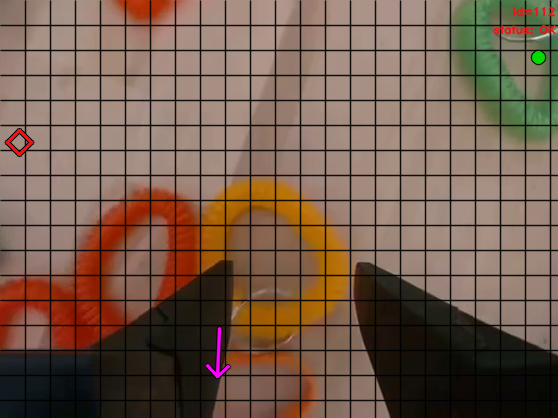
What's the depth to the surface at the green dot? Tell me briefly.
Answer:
Looks like 139 millimeters.
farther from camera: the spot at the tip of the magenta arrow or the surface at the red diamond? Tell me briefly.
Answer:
The surface at the red diamond, by depth.
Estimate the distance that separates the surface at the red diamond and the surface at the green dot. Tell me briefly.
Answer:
Around 193 millimeters, point to point.
